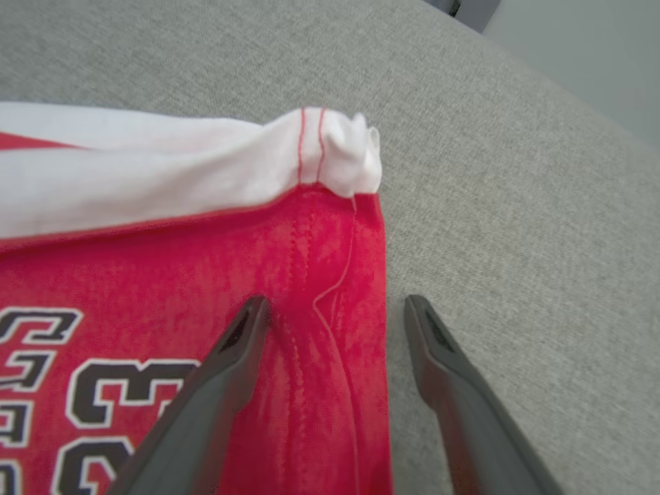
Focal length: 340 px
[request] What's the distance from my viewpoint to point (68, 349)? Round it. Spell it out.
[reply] Eight centimetres
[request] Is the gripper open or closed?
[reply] Open.
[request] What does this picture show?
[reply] A close-up of red and white fabric with dark, white-outlined lettering lying on a grey textured surface, with two dark gripper fingers reaching in from the bottom.
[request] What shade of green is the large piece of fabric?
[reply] It's red and white, not green.
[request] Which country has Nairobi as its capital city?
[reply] Nairobi is the capital of Kenya.
